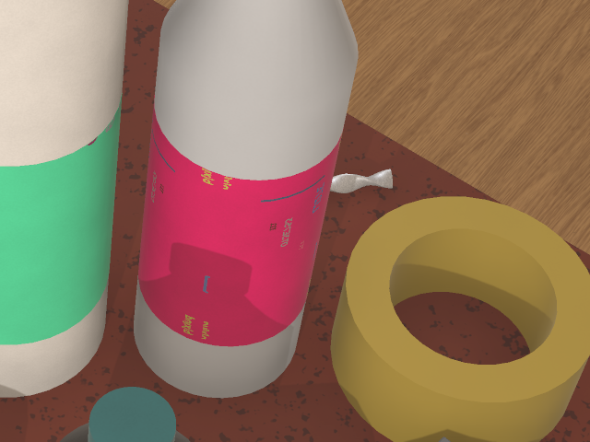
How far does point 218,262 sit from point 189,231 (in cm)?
1.9

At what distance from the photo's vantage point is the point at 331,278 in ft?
2.760

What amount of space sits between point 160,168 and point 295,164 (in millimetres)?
59

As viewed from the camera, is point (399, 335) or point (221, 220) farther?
point (399, 335)

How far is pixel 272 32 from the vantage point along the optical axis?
0.633 metres

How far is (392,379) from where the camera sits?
0.758 meters

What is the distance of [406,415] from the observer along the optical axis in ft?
2.521

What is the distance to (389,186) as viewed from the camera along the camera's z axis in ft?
2.880

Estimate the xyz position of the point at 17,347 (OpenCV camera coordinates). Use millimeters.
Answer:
(-118, 54, 748)

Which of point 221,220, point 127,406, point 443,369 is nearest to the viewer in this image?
point 127,406

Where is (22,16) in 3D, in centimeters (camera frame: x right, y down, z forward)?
(-9.3, -7.0, 59.9)

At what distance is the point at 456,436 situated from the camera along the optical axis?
0.769 m

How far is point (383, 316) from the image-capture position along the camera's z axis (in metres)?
0.770

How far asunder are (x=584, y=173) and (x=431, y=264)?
1.159 m

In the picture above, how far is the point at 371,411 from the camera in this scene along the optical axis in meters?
0.784

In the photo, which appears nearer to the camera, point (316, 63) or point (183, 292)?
point (316, 63)

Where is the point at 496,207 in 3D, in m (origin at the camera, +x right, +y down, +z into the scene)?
(0.094, -0.006, 0.819)

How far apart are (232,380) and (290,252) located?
0.087 metres

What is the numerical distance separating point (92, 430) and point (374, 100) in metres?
1.407

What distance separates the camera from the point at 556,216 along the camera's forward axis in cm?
190.7

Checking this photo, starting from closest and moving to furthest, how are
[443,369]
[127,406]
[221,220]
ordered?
[127,406] < [221,220] < [443,369]

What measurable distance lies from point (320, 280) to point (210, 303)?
0.114 meters

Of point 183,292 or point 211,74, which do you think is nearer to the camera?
point 211,74
